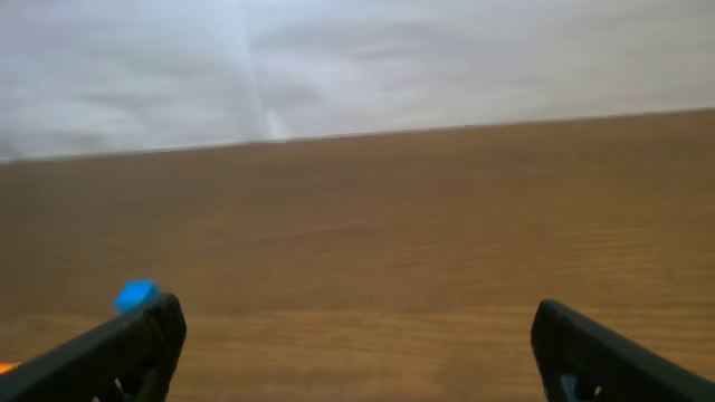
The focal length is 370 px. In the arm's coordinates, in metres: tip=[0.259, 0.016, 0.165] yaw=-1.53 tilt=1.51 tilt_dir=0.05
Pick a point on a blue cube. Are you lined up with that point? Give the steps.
Blue cube: pixel (140, 292)
Spot straight below the gripper: below the picture
Offset right in the picture ≈ -0.222 m
Offset up in the picture ≈ 0.173 m
Picture right, in the arm's axes = (cos(yaw), sin(yaw)) = (cos(-1.53), sin(-1.53)) = (0.041, -0.999)
Picture up, in the arm's axes = (-sin(yaw), cos(yaw)) = (0.999, 0.041)
Move = offset right × picture right + offset up × picture up = -0.222 × (0.041, -0.999) + 0.173 × (0.999, 0.041) = (0.164, 0.229) m
Goal = tip + move = (0.259, 0.016) + (0.164, 0.229) = (0.423, 0.245) m
Length of the move = √(0.164² + 0.229²) = 0.282 m
Lined up (within 0.02 m)? 0.282 ≥ 0.02, so no
